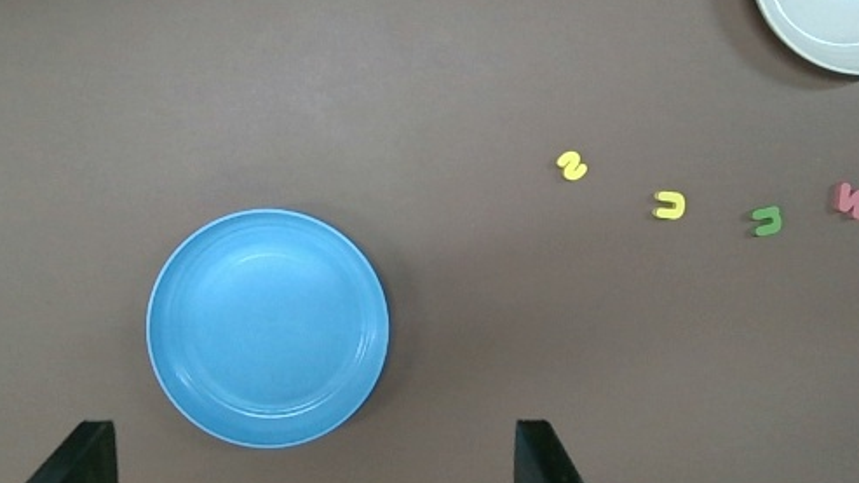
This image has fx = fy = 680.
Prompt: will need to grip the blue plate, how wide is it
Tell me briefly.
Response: Around 19.7 cm, I'd say.

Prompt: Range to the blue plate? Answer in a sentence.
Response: Its depth is about 56.7 cm.

